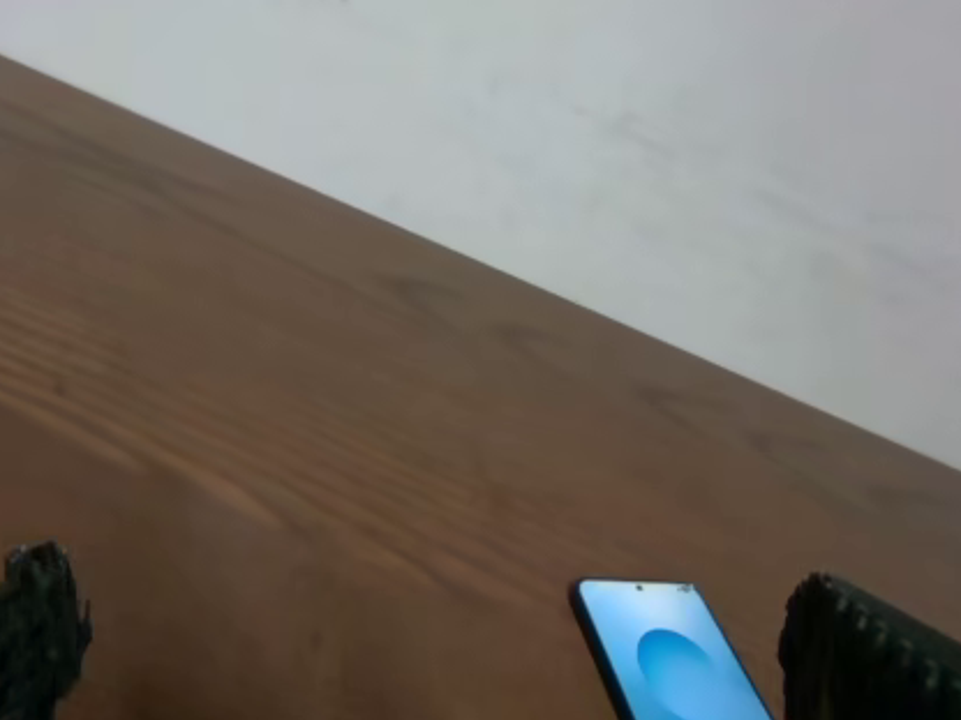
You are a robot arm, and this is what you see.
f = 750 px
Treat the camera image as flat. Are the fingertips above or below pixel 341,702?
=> above
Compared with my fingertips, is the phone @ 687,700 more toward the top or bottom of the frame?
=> bottom
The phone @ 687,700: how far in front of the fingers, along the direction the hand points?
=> 14.6 cm
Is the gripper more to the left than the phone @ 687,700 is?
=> yes
